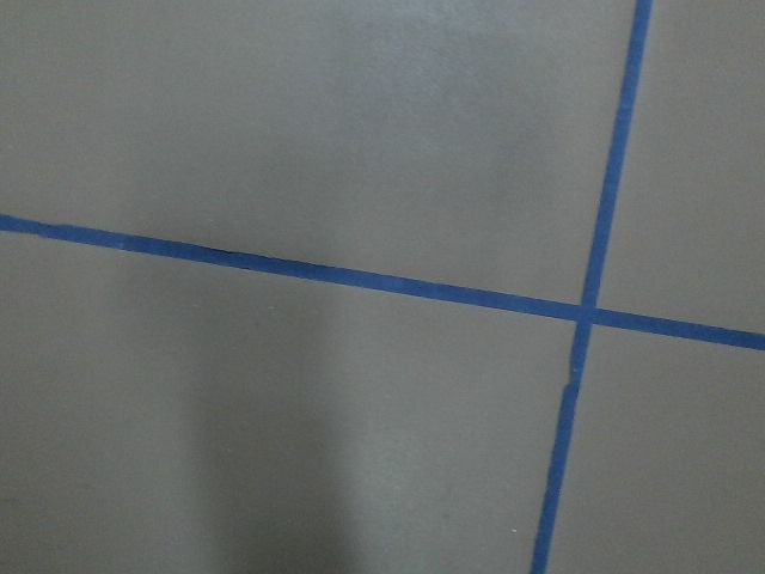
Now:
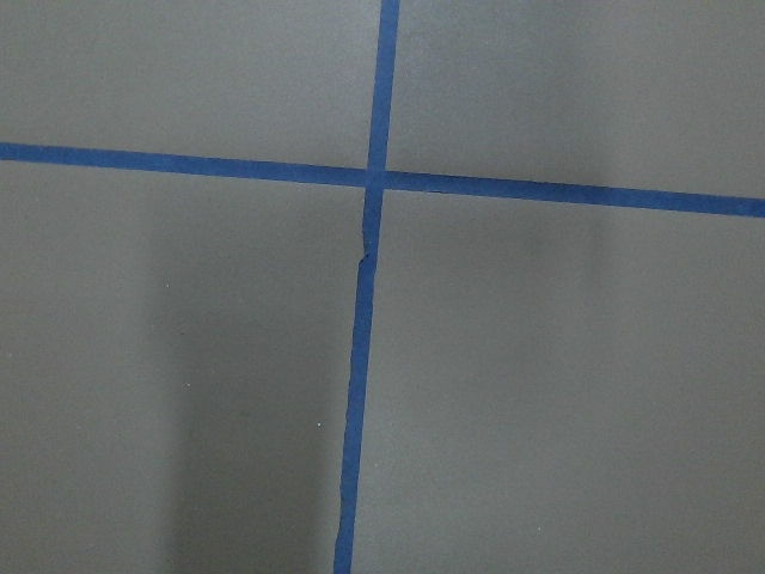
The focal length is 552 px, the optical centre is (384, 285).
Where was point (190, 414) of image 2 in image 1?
[358, 509]
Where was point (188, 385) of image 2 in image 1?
[358, 482]
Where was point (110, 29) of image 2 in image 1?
[315, 148]
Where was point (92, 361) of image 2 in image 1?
[269, 454]
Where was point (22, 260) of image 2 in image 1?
[210, 355]
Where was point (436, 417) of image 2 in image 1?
[584, 527]
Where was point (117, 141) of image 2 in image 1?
[313, 253]
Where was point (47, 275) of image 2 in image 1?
[233, 371]
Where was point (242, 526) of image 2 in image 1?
out of view
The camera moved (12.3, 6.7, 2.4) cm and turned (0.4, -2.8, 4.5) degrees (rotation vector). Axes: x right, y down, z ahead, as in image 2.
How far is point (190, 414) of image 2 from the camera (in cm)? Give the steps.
Same point in image 1: (358, 509)
Lens distortion: small
With the camera's turn undone = (358, 509) rotated by (-0.4, 2.8, -4.5) degrees = (403, 514)
Shift in x = 403 - 190 = 213 px
Pixels from centre = 403 - 384 = 19 px
Depth = (focal length · move right - pixels from centre · move ahead) / shift = (552 · 12.3 - 19 · 2.4) / 213 = (6789.6 - 45.6) / 213 = 6744 / 213 = 31.7 cm
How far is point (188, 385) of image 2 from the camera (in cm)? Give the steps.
Same point in image 1: (358, 482)
Lens distortion: small
With the camera's turn undone = (358, 482) rotated by (-0.4, 2.8, -4.5) degrees = (401, 487)
Shift in x = 401 - 188 = 213 px
Pixels from centre = 401 - 384 = 17 px
Depth = (focal length · move right - pixels from centre · move ahead) / shift = (552 · 12.3 - 17 · 2.4) / 213 = (6789.6 - 40.8) / 213 = 6748.8 / 213 = 31.7 cm
